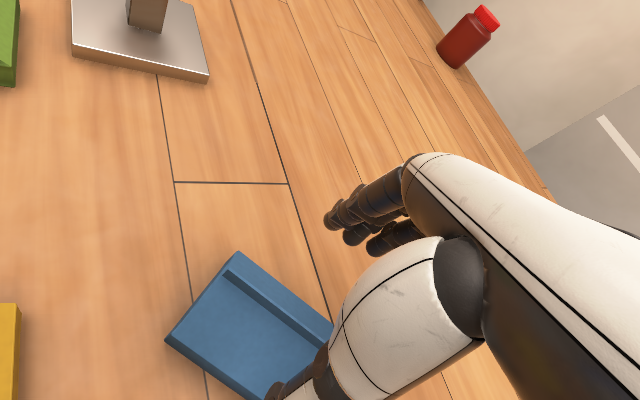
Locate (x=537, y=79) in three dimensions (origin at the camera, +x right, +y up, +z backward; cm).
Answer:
(119.1, 66.0, -169.9)

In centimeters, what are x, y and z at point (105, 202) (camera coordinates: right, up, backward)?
(-19.0, -0.2, -27.5)

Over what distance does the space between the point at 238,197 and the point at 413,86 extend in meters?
0.652

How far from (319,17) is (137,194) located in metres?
0.610

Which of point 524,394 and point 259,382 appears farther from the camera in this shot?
point 259,382

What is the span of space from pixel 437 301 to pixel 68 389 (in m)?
0.252

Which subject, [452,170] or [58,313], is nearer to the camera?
[452,170]

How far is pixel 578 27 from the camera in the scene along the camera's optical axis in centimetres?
155.8

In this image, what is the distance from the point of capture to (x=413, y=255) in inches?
4.06

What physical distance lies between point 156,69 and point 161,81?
0.045 ft

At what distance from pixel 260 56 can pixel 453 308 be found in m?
0.515

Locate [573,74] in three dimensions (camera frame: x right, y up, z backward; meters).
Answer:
(1.288, 0.638, -1.577)

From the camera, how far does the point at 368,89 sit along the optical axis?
66.9 cm

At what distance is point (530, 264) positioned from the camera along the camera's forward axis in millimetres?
78

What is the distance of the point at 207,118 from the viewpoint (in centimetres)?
38.5

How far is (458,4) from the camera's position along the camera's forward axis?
2.036 meters

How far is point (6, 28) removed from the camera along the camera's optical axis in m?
0.272

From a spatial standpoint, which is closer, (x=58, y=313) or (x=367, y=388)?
(x=367, y=388)

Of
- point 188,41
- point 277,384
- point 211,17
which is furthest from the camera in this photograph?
point 211,17

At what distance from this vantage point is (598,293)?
0.215 ft

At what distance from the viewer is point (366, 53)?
2.485ft

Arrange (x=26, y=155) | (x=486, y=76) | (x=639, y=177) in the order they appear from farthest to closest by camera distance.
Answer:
(x=486, y=76), (x=639, y=177), (x=26, y=155)
